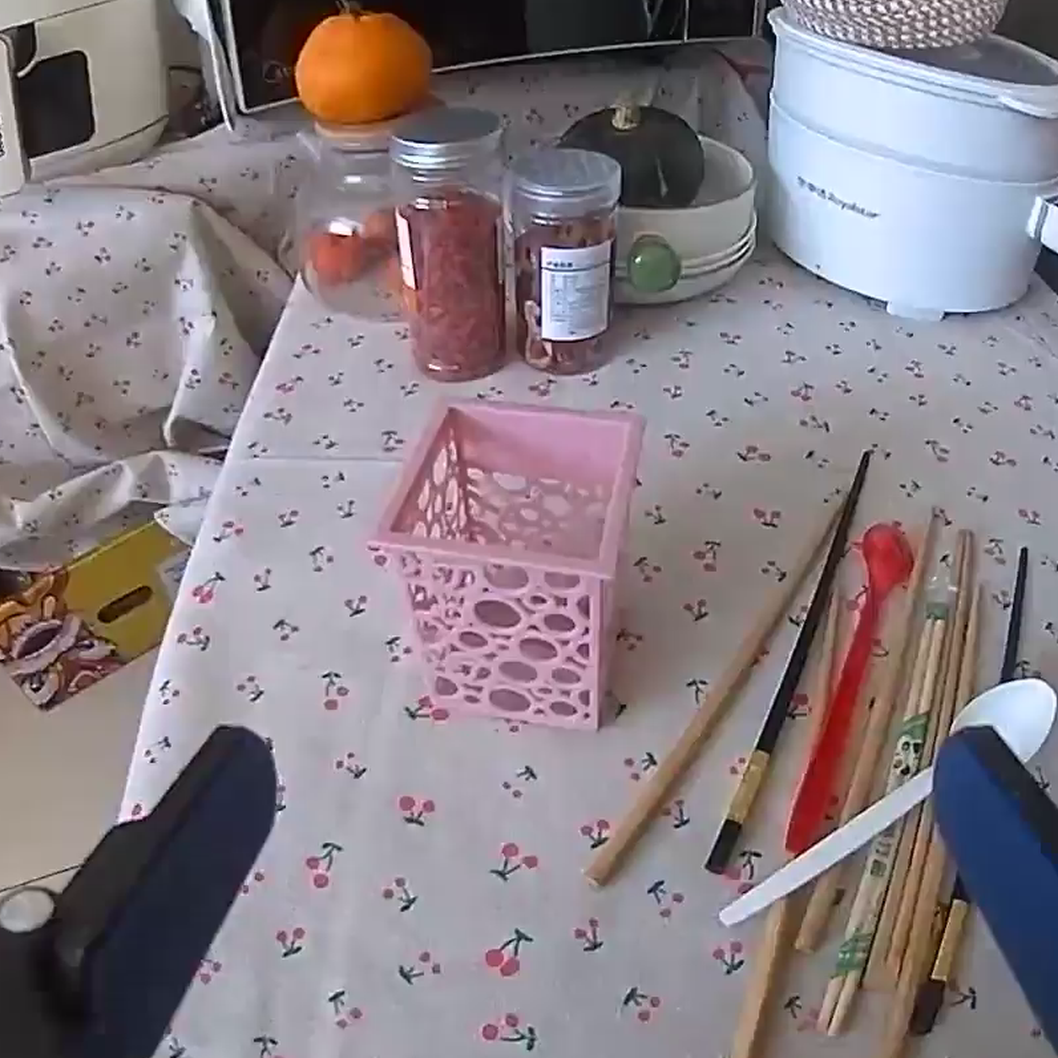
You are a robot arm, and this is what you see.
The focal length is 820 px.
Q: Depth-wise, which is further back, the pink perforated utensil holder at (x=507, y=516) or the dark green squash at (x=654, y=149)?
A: dark green squash
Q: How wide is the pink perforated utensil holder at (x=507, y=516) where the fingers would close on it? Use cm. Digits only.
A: 7.5
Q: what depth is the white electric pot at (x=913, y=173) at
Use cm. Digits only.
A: 44.8
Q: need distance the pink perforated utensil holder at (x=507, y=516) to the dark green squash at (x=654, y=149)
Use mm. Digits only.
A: 288
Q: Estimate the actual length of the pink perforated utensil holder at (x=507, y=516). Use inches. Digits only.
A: 4.6
